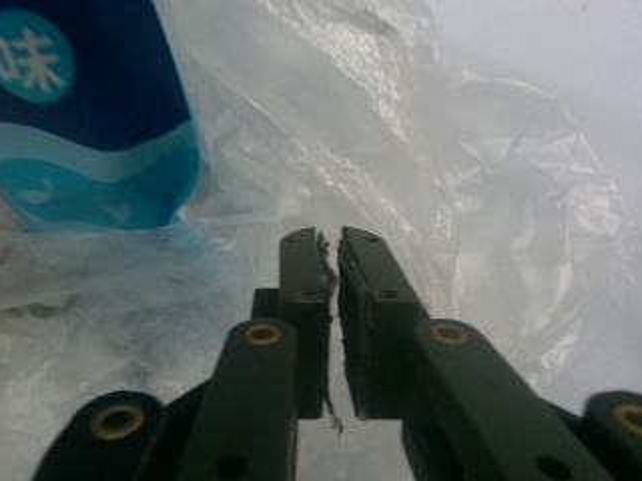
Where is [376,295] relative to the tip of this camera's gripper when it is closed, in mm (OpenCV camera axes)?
(8, 1, -36)

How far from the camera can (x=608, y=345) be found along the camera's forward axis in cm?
13.9

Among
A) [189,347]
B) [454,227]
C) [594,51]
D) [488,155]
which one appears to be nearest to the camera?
[189,347]

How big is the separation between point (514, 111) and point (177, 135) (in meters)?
0.171

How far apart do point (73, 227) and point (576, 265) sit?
0.525 feet

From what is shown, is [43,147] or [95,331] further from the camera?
[95,331]

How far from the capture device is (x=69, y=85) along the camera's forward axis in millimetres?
77

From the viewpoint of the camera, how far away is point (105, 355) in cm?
12.4

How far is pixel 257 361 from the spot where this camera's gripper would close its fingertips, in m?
0.052

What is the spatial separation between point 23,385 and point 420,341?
113mm

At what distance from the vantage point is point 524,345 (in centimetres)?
13.9

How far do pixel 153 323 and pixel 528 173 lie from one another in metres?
0.154

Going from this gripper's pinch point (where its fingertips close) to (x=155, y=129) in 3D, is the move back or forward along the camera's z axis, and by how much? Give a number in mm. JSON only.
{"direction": "back", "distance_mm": 25}

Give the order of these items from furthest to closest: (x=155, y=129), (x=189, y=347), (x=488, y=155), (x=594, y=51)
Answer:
(x=594, y=51), (x=488, y=155), (x=189, y=347), (x=155, y=129)

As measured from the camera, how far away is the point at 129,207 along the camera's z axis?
0.102m

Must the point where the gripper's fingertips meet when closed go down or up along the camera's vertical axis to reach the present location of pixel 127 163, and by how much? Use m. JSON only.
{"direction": "up", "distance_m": 0.025}

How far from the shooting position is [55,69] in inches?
2.95

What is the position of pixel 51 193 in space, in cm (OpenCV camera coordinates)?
(-6.5, -1.1, 10.0)

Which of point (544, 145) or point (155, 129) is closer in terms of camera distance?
point (155, 129)

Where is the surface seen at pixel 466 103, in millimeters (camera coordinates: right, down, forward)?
(68, -65, 209)

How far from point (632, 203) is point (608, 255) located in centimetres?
3.1

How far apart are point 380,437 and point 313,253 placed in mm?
62

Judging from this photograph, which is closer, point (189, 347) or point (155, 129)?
point (155, 129)

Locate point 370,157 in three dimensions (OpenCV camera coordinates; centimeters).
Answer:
(2.0, -3.4, 17.9)

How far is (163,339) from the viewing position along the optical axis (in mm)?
128

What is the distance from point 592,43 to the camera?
0.239m

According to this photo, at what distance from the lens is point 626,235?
0.539ft
